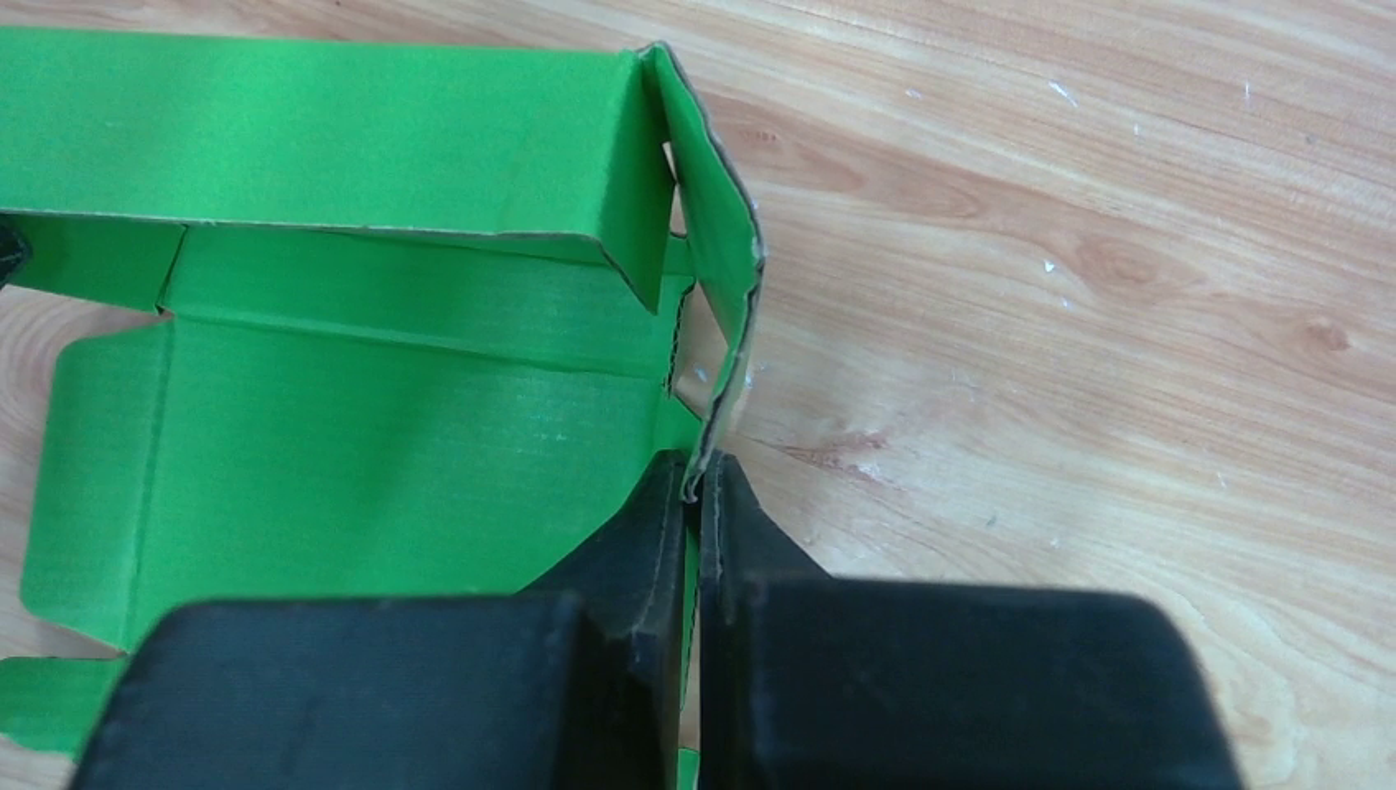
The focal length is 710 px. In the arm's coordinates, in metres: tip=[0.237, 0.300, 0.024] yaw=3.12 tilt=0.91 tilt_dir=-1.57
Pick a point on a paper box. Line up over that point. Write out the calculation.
Paper box: pixel (386, 415)
Spot straight below the gripper: (666, 472)
Offset right in the picture ≈ -0.064 m
Offset up in the picture ≈ 0.014 m
Picture right, in the arm's axes = (cos(yaw), sin(yaw)) = (cos(3.12), sin(3.12)) = (-1.000, 0.022)
Picture up, in the arm's axes = (-sin(yaw), cos(yaw)) = (-0.022, -1.000)
Move = offset right · picture right + offset up · picture up = -0.064 · (-1.000, 0.022) + 0.014 · (-0.022, -1.000) = (0.064, -0.015) m
Goal = tip + move = (0.237, 0.300) + (0.064, -0.015) = (0.301, 0.285) m
Length of the move = √(0.064² + (-0.015)²) = 0.066 m
Already lined up (within 0.02 m)? 0.066 ≥ 0.02, so no
